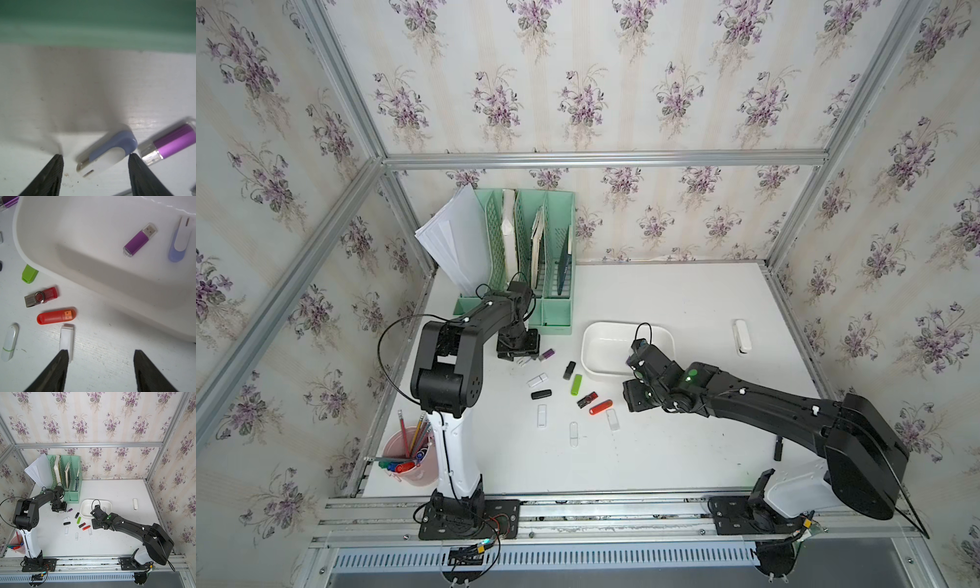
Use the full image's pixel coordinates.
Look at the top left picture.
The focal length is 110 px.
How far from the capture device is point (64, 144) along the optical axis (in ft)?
0.312

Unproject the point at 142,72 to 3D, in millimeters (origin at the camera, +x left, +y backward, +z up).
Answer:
(-29, -71, 16)

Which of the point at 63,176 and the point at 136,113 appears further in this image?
the point at 63,176

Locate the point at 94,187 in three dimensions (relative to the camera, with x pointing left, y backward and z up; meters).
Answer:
(0.004, -0.120, -0.090)

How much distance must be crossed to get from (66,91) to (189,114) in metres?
0.095

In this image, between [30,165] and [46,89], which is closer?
[46,89]

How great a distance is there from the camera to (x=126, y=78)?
73mm

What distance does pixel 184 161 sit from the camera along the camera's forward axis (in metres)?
0.108

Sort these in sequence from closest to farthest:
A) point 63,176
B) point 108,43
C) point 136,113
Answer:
point 108,43
point 136,113
point 63,176

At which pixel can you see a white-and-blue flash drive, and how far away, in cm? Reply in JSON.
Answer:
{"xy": [108, 155], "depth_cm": 9.1}

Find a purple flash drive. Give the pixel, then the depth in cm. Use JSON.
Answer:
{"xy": [177, 141], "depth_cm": 8.8}

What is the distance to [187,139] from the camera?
0.087 metres

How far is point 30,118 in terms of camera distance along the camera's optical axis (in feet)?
0.275

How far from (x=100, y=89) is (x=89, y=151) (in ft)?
0.184

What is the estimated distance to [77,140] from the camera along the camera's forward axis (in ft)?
0.308

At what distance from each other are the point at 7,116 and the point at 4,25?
58 millimetres

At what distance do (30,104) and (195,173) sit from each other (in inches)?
6.67

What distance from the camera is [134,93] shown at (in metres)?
0.078

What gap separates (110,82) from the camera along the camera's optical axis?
0.074 meters
